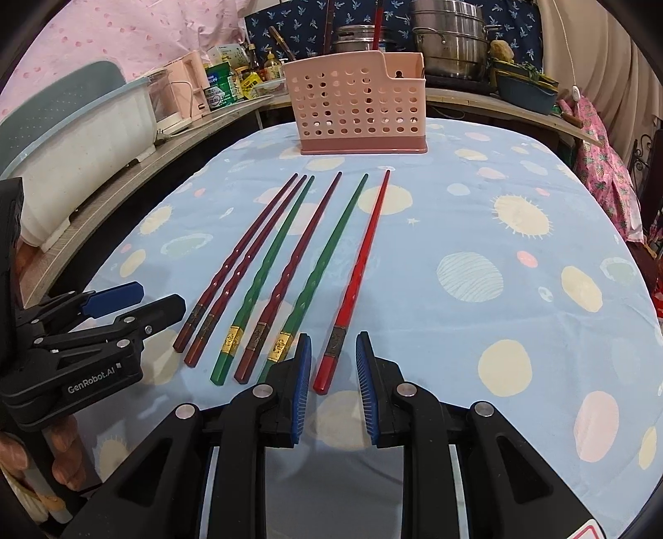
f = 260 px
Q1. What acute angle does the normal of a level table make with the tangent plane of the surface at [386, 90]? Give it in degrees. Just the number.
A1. 1

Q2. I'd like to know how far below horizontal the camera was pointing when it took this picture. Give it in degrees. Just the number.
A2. 46

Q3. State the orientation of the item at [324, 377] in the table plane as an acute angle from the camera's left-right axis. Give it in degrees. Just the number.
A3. 70

